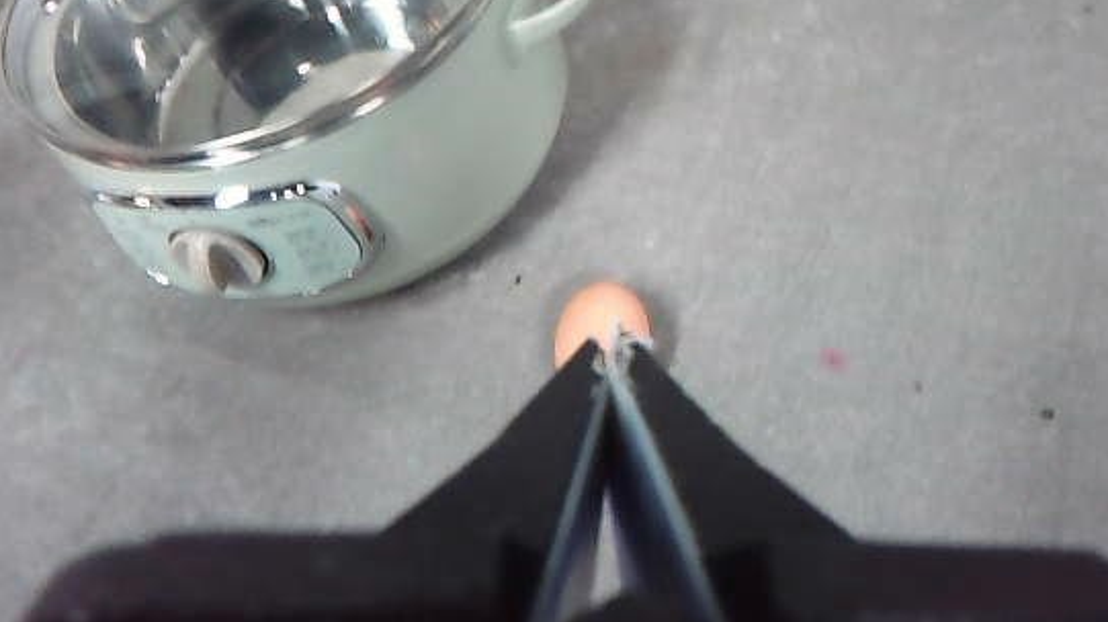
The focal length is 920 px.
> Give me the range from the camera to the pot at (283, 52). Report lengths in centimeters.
52.6 cm
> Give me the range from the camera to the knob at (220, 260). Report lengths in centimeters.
38.9 cm
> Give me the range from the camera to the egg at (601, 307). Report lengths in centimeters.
40.7 cm
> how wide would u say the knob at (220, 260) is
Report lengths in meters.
0.038 m
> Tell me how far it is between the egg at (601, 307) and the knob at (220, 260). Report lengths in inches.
6.4 in
